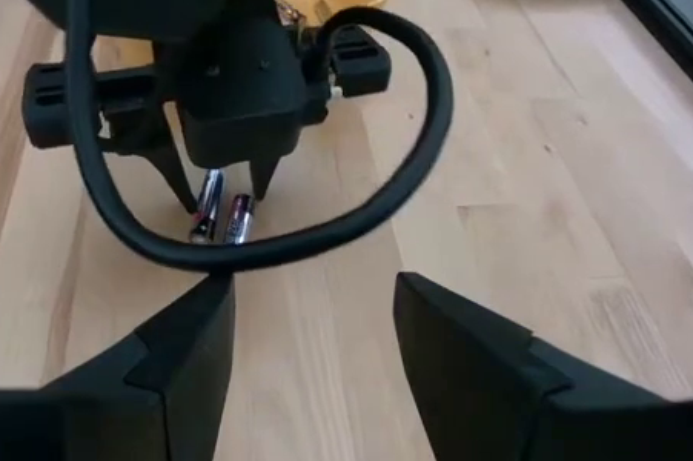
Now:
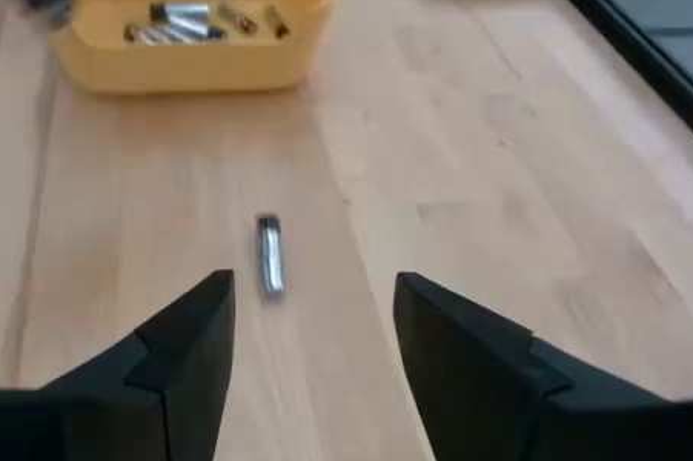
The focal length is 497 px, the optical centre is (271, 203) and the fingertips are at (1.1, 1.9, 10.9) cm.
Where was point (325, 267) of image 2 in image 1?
[363, 263]
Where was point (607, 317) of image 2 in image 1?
[646, 329]
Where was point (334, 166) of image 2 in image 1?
[377, 164]
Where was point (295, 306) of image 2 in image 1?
[333, 298]
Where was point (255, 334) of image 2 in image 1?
[292, 324]
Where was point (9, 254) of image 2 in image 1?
[61, 232]
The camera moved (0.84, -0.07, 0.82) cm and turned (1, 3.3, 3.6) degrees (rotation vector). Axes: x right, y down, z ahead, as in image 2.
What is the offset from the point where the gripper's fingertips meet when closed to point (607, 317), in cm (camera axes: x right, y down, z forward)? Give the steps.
In image 1: (646, 329)
Lens distortion: small
With the camera's turn undone = (646, 329) rotated by (-1, -3.3, -3.6) degrees = (611, 311)
Parallax in y = 311 - 317 = -6 px, too small to triangulate
Depth ≈ 28.2 cm
Right of the camera ≈ 19.4 cm
Down from the camera ≈ 6.6 cm
From the fingertips = (right, down, depth) - fingertips = (19.4, 6.6, 28.2) - (1.1, 1.9, 10.9) = (18.3, 4.7, 17.3) cm
Between the fingers? no
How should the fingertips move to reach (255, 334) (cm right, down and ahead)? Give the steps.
In image 1: (292, 324)
Lens distortion: small
With the camera's turn undone = (292, 324) rotated by (-1, -3.3, -3.6) degrees = (271, 332)
Parallax in x = 271 - 255 = 16 px
Pixels from centre = 271 - 271 = 0 px
Depth = (focal length · move right - pixels from centre · move ahead) / parallax = (497 · 0.84 - 0 · 0.82) / 16 = (417.48 - 0) / 16 = 417.48 / 16 = 26.1 cm
Right of the camera = (x - centre x) · depth / focal length = (255 - 271) · 26.1 / 497 = -0.8 cm
Down from the camera = (y - centre y) · depth / focal length = (334 - 203) · 26.1 / 497 = 6.9 cm
From the fingertips = (right, down, depth) - fingertips = (-0.8, 6.9, 26.1) - (1.1, 1.9, 10.9) = (-1.9, 5.0, 15.2) cm
Between the fingers? no
